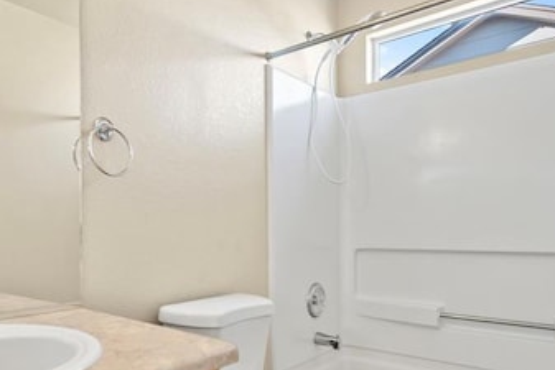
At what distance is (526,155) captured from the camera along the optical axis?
7.13 ft

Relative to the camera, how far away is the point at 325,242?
2.41m

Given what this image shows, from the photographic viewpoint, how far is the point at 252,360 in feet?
4.95

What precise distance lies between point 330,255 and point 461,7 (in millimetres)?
1437

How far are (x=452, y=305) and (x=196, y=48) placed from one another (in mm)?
1700

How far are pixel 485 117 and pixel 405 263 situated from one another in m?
0.79

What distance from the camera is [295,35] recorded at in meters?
2.34

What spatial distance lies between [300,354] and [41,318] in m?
1.39

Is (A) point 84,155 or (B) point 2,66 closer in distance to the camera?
(B) point 2,66

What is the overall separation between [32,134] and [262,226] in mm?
1103

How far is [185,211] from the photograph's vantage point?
159 centimetres

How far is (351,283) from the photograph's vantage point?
250 centimetres

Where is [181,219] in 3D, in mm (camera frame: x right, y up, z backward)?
(-359, -131, -1571)

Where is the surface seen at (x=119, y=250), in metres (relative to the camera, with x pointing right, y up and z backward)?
(-0.51, -0.21, -1.33)

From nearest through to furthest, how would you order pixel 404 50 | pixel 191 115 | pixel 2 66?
pixel 2 66 < pixel 191 115 < pixel 404 50

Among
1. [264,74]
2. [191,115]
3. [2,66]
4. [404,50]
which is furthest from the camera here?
[404,50]

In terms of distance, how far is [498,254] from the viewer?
2.18m

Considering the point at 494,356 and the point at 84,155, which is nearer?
the point at 84,155

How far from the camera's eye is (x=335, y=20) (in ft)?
9.06

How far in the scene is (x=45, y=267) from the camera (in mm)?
1097

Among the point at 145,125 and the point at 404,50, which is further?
the point at 404,50

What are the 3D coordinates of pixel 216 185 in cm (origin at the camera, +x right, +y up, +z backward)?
(-25, -1, -174)

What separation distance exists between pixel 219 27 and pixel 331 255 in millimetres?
1319
